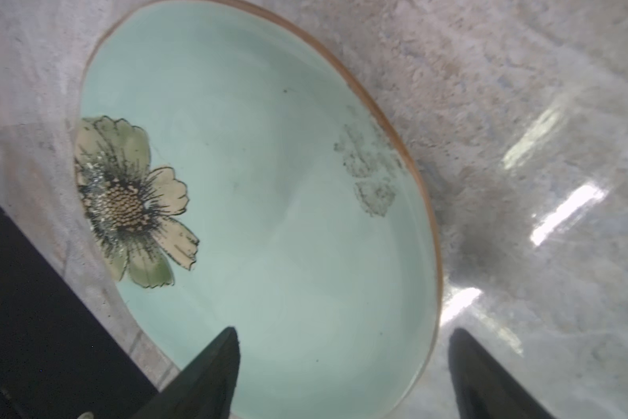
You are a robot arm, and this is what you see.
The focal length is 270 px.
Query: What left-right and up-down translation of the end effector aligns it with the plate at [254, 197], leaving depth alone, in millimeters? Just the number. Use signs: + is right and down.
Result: [-41, -28]
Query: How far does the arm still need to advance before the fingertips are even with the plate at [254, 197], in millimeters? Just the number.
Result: 50
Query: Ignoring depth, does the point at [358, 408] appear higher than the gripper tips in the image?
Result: no
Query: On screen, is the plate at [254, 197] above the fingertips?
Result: yes
